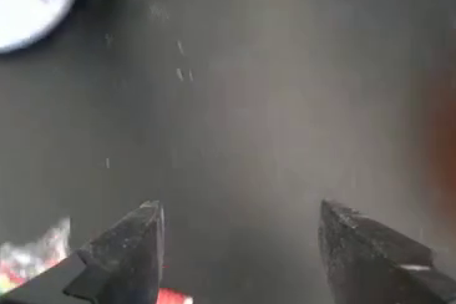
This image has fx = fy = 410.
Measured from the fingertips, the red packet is 16.0 cm away.
